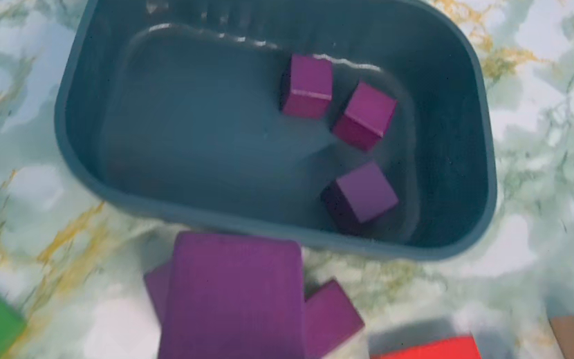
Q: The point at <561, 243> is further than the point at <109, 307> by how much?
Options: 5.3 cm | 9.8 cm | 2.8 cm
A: 9.8 cm
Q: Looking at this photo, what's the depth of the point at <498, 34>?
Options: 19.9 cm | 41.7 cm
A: 41.7 cm
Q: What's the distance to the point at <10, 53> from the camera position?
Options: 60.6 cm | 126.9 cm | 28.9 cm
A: 28.9 cm
